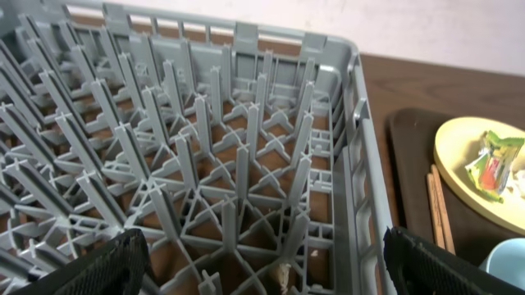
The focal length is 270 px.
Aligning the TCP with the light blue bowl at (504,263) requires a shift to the right.
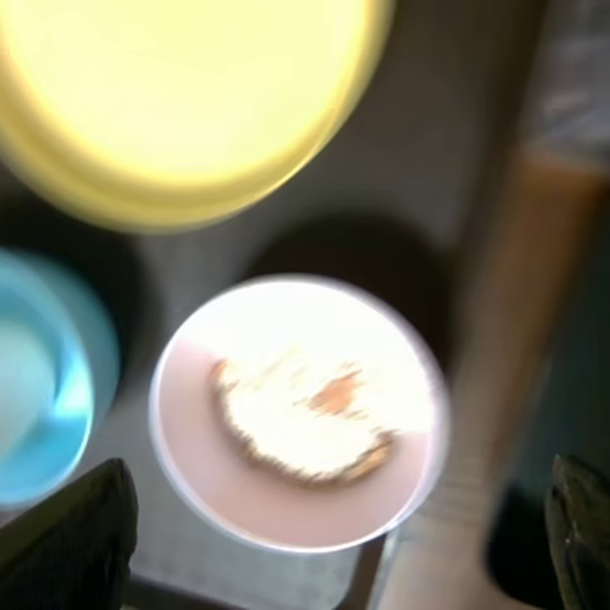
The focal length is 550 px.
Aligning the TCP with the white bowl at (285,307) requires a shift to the left.
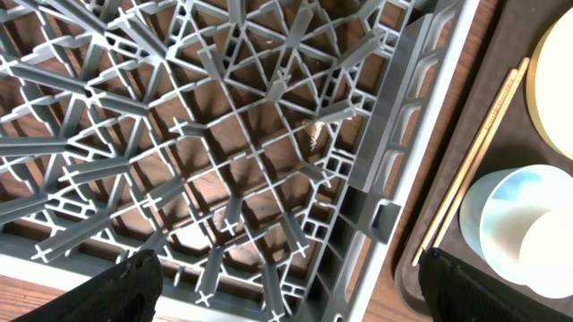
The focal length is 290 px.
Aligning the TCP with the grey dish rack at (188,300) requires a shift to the left.
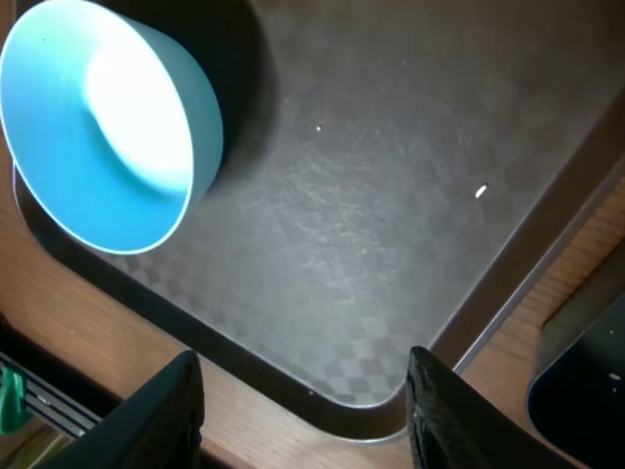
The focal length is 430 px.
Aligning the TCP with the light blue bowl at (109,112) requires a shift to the left.
